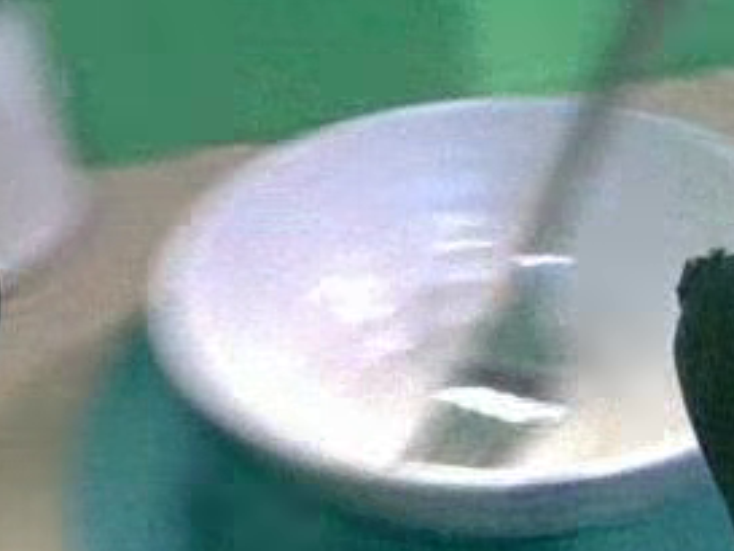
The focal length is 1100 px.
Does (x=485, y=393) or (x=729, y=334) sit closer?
(x=729, y=334)

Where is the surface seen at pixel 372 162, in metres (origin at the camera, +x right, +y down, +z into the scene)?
(0.001, -0.033, 0.325)

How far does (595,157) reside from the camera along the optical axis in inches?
12.66

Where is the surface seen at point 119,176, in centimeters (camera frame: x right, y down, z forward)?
(-10.3, -4.1, 44.7)

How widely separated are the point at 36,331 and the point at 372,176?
0.13m

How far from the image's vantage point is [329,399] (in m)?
0.29

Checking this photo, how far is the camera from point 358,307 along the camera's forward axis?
1.040 feet

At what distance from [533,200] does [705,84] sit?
0.17 metres

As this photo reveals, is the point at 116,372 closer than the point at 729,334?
No

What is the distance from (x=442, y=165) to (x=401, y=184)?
0.53 inches

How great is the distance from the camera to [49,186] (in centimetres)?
39.1

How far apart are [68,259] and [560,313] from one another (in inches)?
7.32

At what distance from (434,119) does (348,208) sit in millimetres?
38

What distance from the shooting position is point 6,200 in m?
0.37

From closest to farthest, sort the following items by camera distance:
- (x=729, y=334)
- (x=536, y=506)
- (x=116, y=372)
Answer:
(x=729, y=334)
(x=536, y=506)
(x=116, y=372)

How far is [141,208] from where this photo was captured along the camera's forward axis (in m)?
0.43

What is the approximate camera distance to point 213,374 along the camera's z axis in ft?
0.83

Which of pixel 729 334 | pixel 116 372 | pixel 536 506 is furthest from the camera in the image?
pixel 116 372

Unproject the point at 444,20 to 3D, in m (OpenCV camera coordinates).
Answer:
(0.031, -0.102, 0.439)

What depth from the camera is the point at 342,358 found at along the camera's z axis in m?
0.30

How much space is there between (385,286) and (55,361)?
11.4 centimetres

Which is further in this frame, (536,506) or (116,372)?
(116,372)

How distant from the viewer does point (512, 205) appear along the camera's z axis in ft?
1.07
